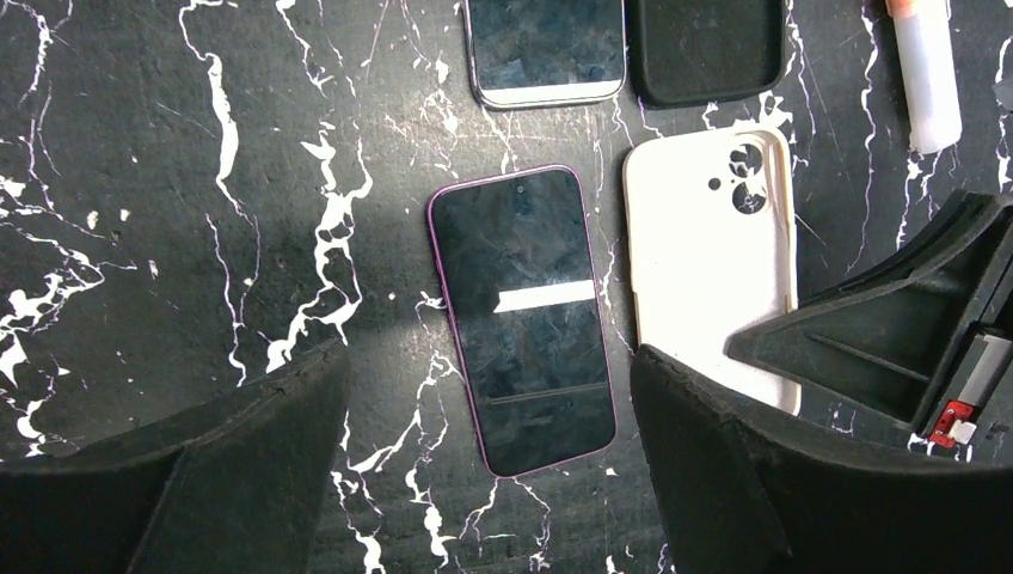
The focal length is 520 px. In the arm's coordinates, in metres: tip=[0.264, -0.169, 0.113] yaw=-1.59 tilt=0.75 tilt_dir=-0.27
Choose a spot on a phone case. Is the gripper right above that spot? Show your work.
Phone case: at (708, 178)
Spot straight below the gripper: (446, 300)
Gap right in the image ≈ 0.133 m
Gap up in the image ≈ 0.057 m
Image right, in the arm's axes = (cos(yaw), sin(yaw)) = (cos(-1.59), sin(-1.59)) = (-0.019, -1.000)
Image up, in the arm's axes = (-sin(yaw), cos(yaw)) = (1.000, -0.019)
Move = gap right × image right + gap up × image up = 0.133 × (-0.019, -1.000) + 0.057 × (1.000, -0.019) = (0.054, -0.134) m
Target = tip + move = (0.264, -0.169) + (0.054, -0.134) = (0.318, -0.303) m
Length of the move = √(0.054² + (-0.134)²) = 0.144 m
Lined up (within 0.02 m)? 0.144 ≥ 0.02, so no
